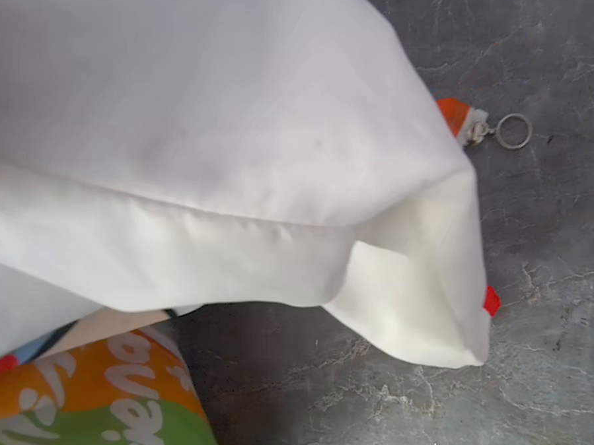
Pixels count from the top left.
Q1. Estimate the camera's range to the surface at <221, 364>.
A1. 33.2 cm

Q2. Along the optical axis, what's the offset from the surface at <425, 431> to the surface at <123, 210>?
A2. -13.1 cm

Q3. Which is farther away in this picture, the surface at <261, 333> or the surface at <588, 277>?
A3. The surface at <261, 333>

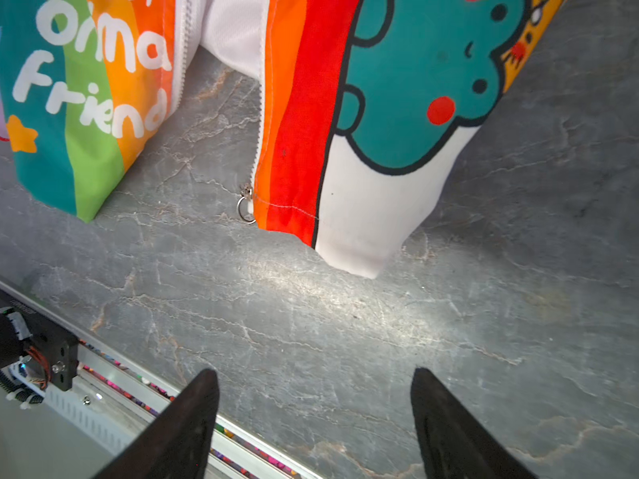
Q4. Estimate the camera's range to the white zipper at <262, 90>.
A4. 16.3 cm

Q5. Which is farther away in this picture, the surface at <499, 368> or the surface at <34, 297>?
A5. The surface at <34, 297>

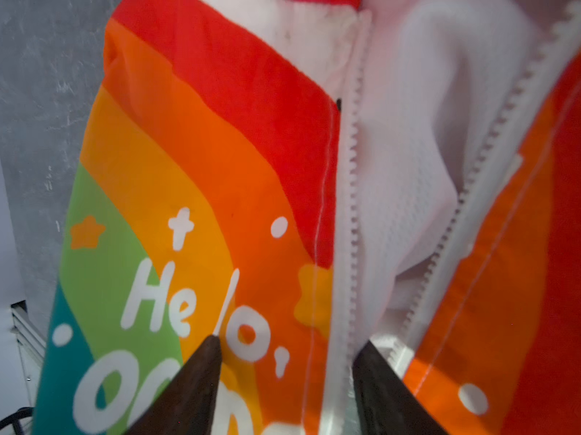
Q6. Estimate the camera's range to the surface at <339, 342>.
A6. 8.0 cm

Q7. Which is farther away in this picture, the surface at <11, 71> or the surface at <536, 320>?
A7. The surface at <11, 71>

